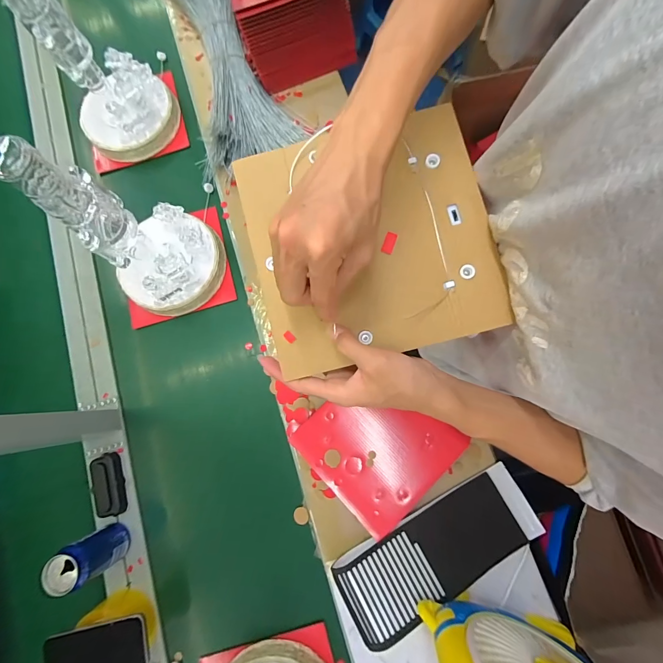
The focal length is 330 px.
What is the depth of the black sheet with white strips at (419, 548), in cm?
54.1
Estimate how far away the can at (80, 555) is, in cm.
52.4
